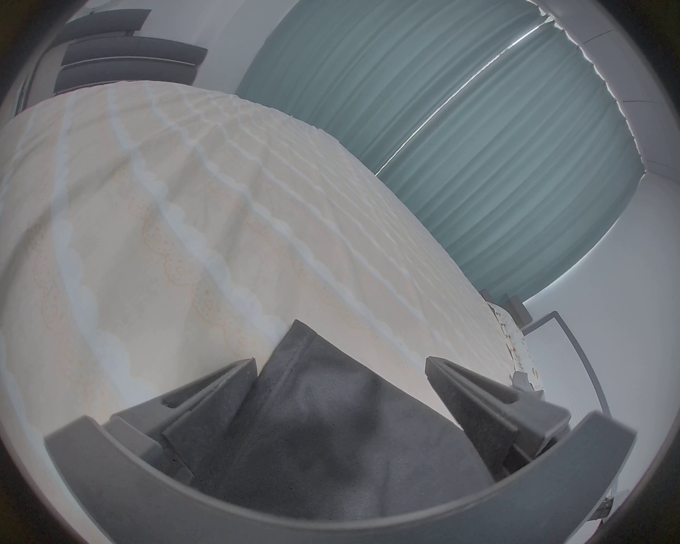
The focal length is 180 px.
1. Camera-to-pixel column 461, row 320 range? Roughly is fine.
39 cm
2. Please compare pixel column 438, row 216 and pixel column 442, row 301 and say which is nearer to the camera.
pixel column 442, row 301
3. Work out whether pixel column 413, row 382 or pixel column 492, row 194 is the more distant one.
pixel column 492, row 194
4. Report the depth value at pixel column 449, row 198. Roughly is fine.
115 cm
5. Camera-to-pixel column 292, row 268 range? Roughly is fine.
15 cm
